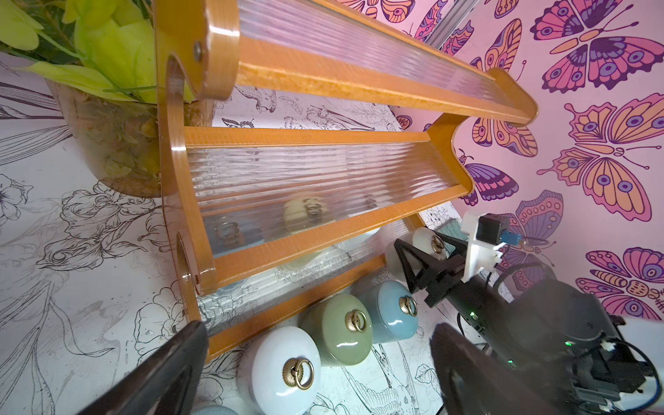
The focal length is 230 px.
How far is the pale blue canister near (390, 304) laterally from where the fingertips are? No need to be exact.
For the fingers to line up with the pale blue canister near (390, 304), the hand should shift 10 cm to the right.

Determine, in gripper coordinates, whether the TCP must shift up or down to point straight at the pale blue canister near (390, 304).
In the end effector's frame, the vertical direction toward the pale blue canister near (390, 304) is down.

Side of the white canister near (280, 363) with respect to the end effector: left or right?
In this image, the white canister near (280, 363) sits on the gripper's left.

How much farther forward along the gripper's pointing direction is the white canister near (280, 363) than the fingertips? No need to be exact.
The approach-axis offset between the TCP and the white canister near (280, 363) is 8 cm.

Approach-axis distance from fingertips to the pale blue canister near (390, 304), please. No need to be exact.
Ignoring sideways offset, the pale blue canister near (390, 304) is ahead of the fingertips along the gripper's pointing direction by 17 cm.

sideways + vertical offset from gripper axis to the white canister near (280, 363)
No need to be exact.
To line the gripper up with the white canister near (280, 363) in its own frame, it should move 4 cm to the left and 15 cm down.

